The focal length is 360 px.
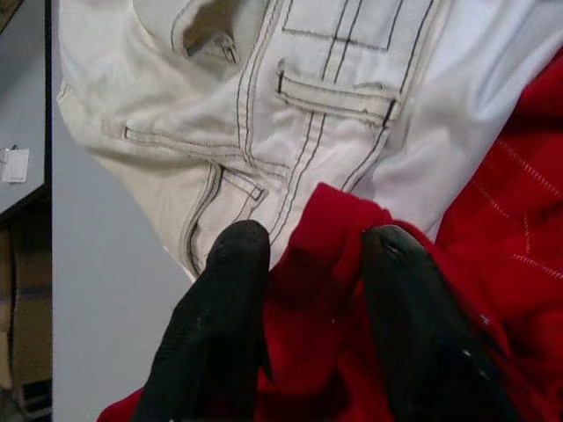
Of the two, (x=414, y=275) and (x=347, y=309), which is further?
(x=347, y=309)

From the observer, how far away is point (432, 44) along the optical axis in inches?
4.89

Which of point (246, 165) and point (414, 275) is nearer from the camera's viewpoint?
point (414, 275)

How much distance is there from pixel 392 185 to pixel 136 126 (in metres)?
0.20

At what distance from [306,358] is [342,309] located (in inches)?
0.72

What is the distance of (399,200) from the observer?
138 millimetres

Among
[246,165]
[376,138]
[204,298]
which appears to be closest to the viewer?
[204,298]

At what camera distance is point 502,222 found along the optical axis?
12.1 cm

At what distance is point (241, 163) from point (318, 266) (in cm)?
12.4

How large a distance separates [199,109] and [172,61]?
0.150 feet

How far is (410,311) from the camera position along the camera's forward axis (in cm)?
6.6

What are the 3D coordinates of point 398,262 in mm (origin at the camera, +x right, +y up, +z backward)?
(25, -11, -76)

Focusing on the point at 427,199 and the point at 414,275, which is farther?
the point at 427,199

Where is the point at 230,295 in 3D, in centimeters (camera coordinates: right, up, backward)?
(-1.0, -1.6, -6.6)

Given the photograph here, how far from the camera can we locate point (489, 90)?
0.368ft

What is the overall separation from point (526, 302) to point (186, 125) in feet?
0.63

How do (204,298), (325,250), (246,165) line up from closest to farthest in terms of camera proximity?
(204,298), (325,250), (246,165)

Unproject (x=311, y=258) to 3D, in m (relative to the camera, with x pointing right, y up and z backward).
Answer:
(0.009, -0.014, -0.106)

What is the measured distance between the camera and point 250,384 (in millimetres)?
68

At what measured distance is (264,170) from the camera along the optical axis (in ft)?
0.65

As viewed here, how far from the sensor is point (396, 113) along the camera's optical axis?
14.2cm

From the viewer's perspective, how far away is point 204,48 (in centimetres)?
18.3

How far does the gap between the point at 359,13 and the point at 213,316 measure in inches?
5.18
